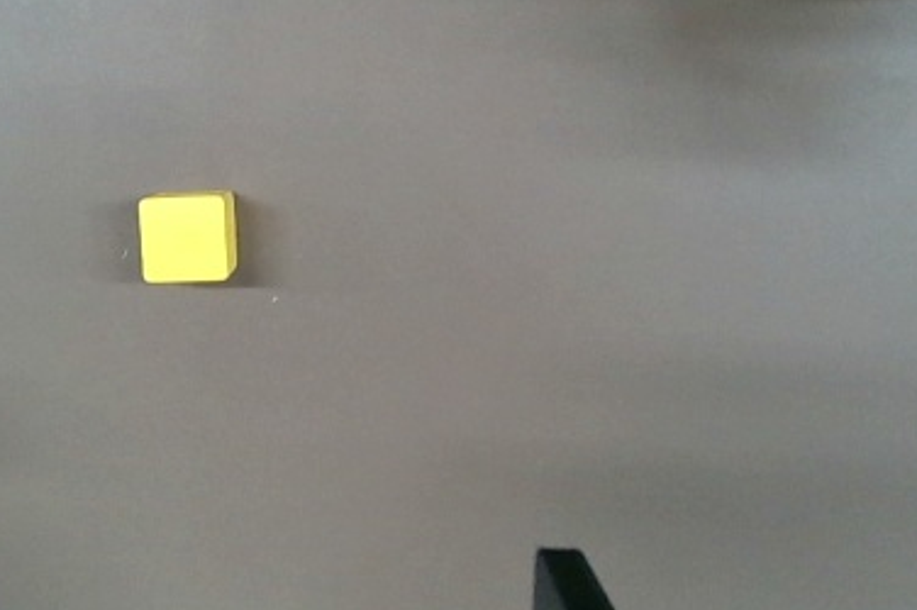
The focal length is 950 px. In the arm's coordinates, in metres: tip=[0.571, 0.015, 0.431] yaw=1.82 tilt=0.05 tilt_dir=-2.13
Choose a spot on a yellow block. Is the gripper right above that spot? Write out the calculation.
Yellow block: at (184, 225)
Spot straight below the gripper: (330, 269)
Offset right in the image ≈ -0.083 m
Offset up in the image ≈ 0.032 m
Image right, in the arm's axes = (cos(yaw), sin(yaw)) = (cos(1.82), sin(1.82)) = (-0.247, 0.969)
Image up, in the arm's axes = (-sin(yaw), cos(yaw)) = (-0.969, -0.247)
Move = offset right × image right + offset up × image up = -0.083 × (-0.247, 0.969) + 0.032 × (-0.969, -0.247) = (-0.011, -0.088) m
Goal = tip + move = (0.571, 0.015) + (-0.011, -0.088) = (0.560, -0.073) m
Distance to move = √((-0.011)² + (-0.088)²) = 0.089 m
Lined up (within 0.02 m)? 0.089 ≥ 0.02, so no
